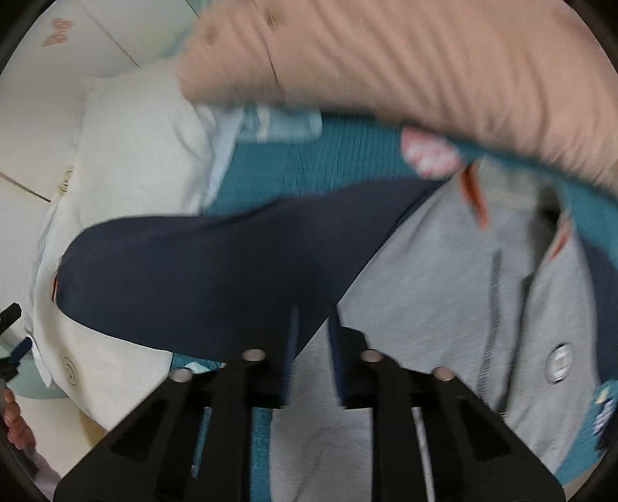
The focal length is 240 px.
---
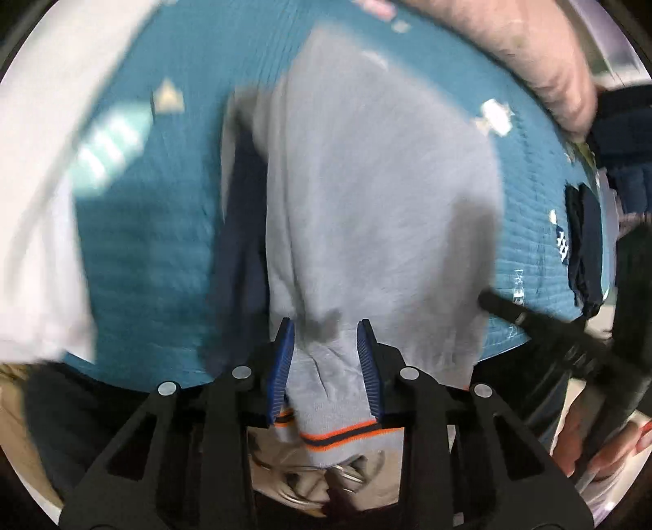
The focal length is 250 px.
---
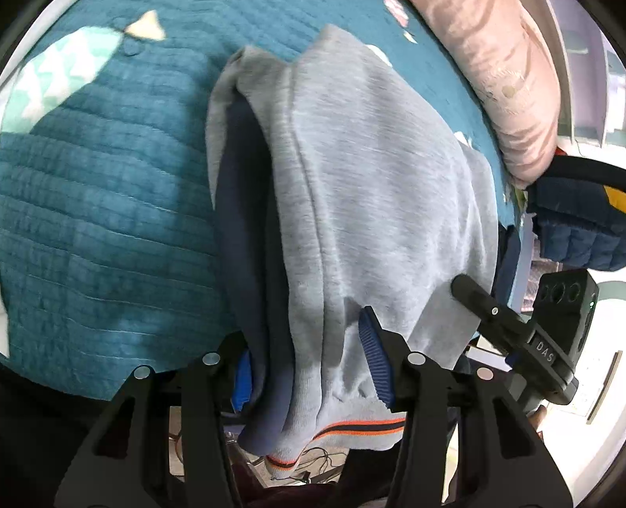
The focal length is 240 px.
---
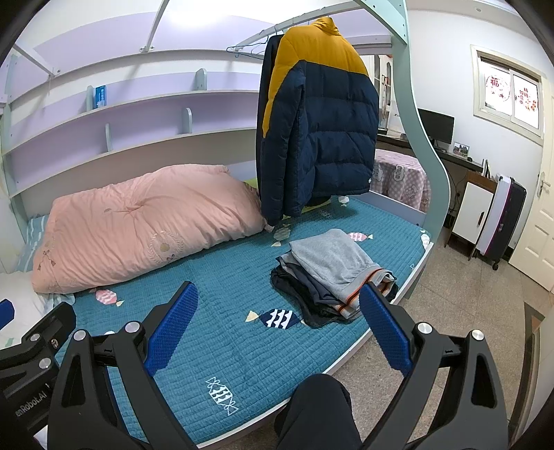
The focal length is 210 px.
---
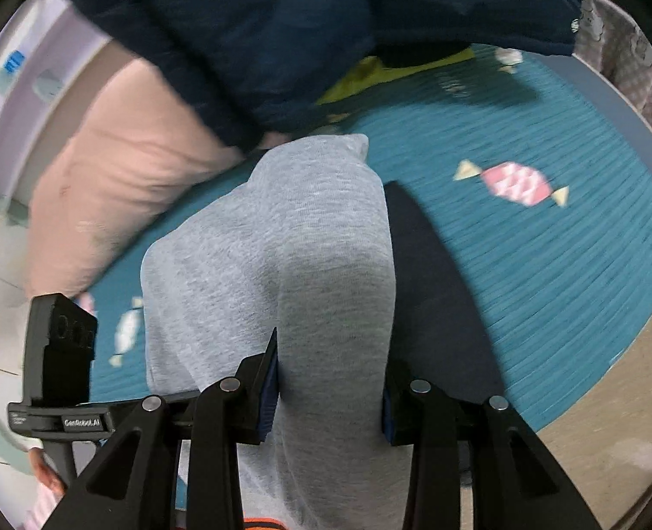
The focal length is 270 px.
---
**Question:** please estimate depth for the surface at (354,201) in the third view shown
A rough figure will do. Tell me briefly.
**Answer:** Somewhere near 122 millimeters.

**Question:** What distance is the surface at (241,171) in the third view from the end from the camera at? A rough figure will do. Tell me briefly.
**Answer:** It's 115 millimeters away.

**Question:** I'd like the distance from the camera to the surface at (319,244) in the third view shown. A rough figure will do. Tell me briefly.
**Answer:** 111 millimeters.

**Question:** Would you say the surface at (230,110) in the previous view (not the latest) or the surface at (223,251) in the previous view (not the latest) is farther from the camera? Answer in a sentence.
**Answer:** I'd go with the surface at (230,110) in the previous view (not the latest).

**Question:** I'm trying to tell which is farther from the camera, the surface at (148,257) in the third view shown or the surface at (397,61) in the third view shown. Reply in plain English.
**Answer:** Looks like the surface at (397,61) in the third view shown.

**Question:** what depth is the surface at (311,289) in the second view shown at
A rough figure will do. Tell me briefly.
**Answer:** It's roughly 133 millimeters from the lens.

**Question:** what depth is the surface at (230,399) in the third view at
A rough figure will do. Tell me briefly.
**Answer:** I'd estimate 61 millimeters.

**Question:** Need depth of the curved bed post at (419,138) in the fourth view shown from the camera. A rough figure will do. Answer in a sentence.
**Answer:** The camera is 672 millimeters from the curved bed post at (419,138) in the fourth view shown.

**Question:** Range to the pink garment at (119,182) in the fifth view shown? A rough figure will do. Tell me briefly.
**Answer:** Maybe 341 millimeters.

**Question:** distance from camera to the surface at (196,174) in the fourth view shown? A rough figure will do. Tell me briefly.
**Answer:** Estimated at 875 millimeters.

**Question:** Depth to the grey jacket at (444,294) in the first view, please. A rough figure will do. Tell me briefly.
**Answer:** 192 millimeters from the camera.

